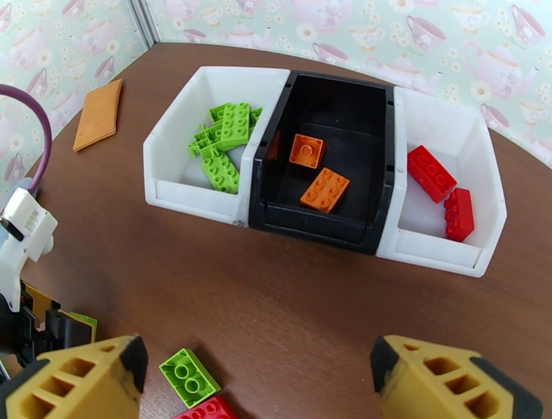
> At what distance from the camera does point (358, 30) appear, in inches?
14.8 in.
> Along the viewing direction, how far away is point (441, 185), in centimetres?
26.8 cm.
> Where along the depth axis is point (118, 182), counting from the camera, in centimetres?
35.5 cm.
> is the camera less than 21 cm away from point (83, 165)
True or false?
False.
